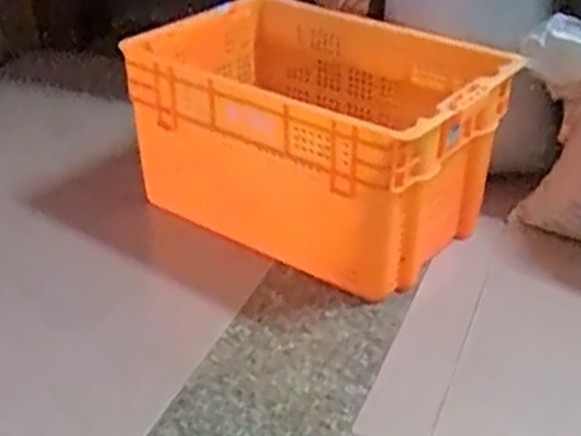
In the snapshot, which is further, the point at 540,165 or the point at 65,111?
the point at 65,111

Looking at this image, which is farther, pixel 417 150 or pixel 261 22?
pixel 261 22

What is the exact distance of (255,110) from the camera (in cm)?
131.1

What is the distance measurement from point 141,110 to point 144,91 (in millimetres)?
37

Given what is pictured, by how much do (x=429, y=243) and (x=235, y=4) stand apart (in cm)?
64.4

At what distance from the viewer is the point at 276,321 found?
1353 millimetres

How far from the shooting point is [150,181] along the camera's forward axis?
1573mm

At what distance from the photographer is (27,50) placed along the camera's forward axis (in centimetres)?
192.1

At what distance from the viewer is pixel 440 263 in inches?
72.15

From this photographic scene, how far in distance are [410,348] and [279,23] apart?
0.799 metres

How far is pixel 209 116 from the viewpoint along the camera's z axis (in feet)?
4.552

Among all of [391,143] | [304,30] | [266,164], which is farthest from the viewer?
[304,30]

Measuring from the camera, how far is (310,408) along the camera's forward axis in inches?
45.99

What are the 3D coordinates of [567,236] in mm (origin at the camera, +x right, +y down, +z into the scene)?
(540, 37, 1612)

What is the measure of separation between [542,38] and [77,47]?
3.346ft

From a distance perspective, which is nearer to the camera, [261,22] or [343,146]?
[343,146]

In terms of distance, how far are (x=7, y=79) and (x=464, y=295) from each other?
114.2cm

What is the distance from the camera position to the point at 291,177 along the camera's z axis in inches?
52.78

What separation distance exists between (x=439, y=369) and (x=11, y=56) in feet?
3.984

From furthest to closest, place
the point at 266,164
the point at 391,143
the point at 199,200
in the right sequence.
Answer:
the point at 199,200 → the point at 266,164 → the point at 391,143

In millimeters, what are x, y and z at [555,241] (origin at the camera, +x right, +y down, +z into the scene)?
(527, 46, 1645)

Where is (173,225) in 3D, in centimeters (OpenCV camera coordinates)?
(-22.5, 1.4, 161.2)

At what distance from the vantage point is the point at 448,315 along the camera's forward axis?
1858mm
